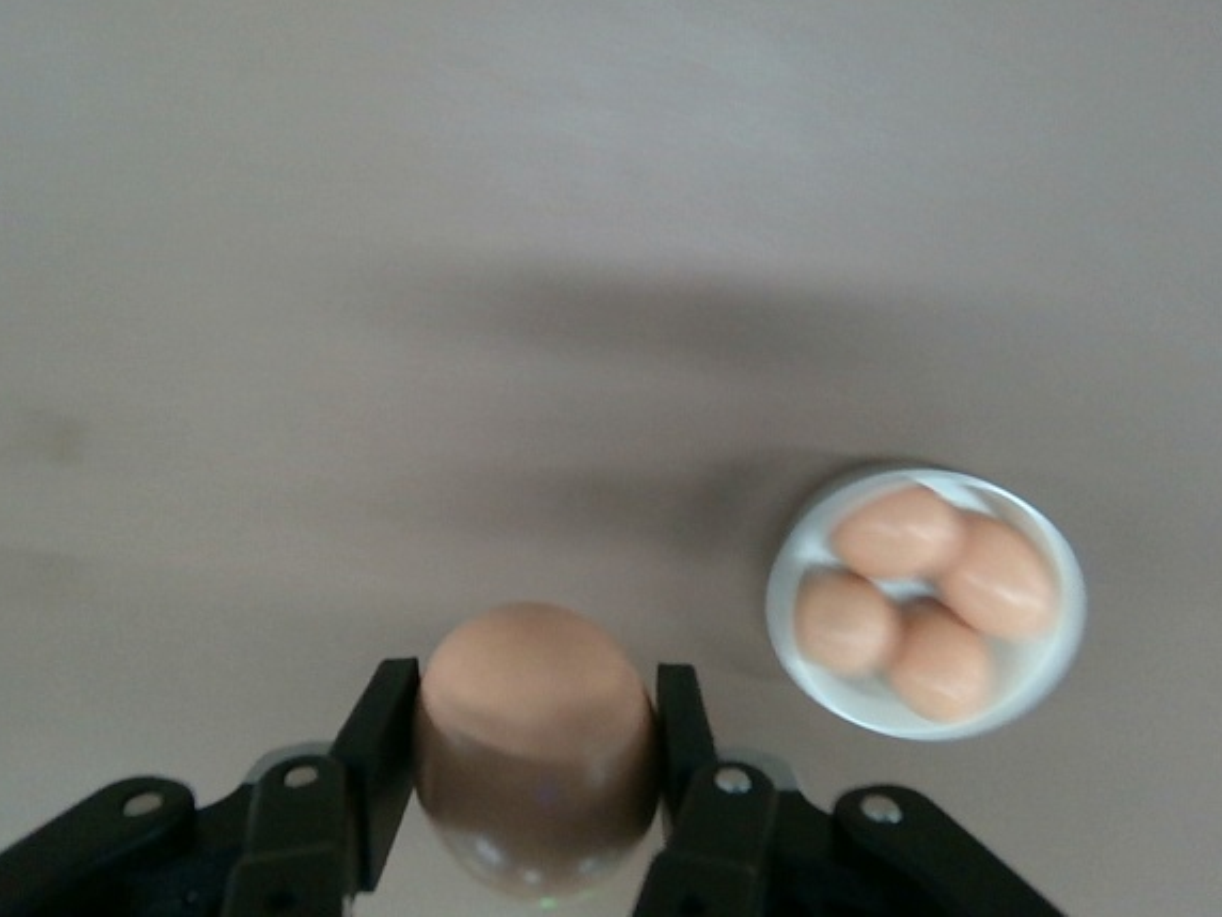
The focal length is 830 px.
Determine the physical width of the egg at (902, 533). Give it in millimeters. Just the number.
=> 50
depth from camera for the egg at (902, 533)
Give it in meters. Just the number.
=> 0.329
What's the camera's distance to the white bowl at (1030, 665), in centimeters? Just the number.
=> 34.4
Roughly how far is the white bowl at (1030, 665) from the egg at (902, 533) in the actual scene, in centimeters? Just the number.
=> 8.5
